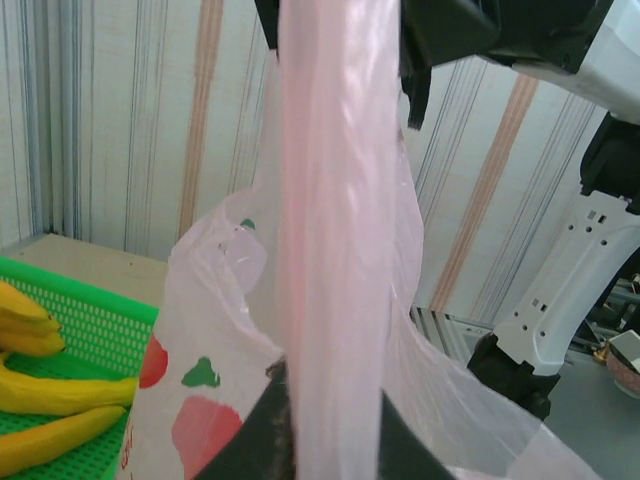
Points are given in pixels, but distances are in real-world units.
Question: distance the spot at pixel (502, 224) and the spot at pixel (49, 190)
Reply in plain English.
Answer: Just about 85.2 cm.

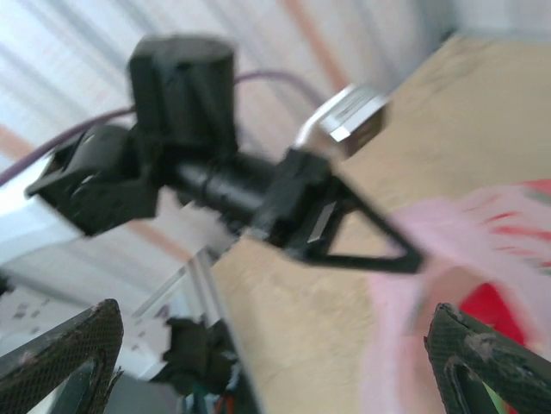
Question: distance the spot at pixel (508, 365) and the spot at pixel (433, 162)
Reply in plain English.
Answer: Just about 53.9 cm.

